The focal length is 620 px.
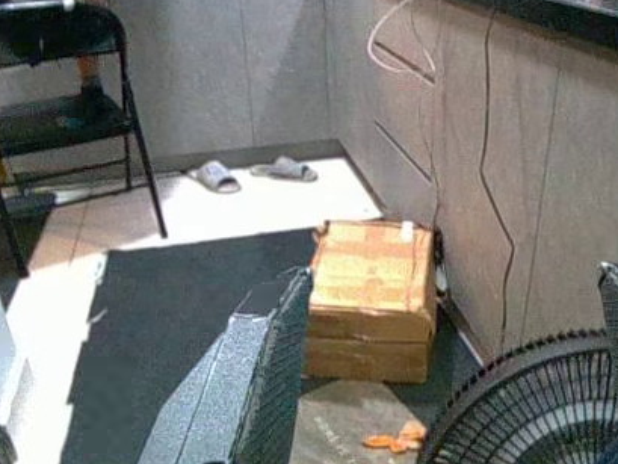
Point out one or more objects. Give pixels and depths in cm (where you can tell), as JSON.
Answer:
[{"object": "folding chair", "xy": [40, 47]}, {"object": "fan", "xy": [525, 455], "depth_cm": 54.9}, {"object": "kitchen bench", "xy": [609, 5]}]

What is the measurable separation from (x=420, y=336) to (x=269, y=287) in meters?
1.180

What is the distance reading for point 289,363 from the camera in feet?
0.313

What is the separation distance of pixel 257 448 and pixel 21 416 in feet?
4.525

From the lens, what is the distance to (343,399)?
1296mm

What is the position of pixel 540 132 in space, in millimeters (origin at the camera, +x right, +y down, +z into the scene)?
(377, -163, 967)

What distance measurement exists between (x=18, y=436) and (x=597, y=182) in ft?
3.773

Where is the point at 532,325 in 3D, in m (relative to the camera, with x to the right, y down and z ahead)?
(0.404, 0.169, 1.083)

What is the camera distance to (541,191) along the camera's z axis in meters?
0.989

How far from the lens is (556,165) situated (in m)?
0.937

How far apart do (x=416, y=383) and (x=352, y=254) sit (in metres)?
0.314

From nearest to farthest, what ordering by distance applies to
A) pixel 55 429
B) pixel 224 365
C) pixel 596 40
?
pixel 224 365 → pixel 596 40 → pixel 55 429

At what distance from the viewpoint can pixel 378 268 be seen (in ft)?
4.434

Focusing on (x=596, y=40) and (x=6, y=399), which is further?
(x=6, y=399)

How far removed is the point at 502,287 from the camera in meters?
1.186

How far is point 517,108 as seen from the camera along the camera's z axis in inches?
40.42

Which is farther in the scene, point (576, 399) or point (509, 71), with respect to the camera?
point (509, 71)

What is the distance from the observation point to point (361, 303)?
1261 millimetres
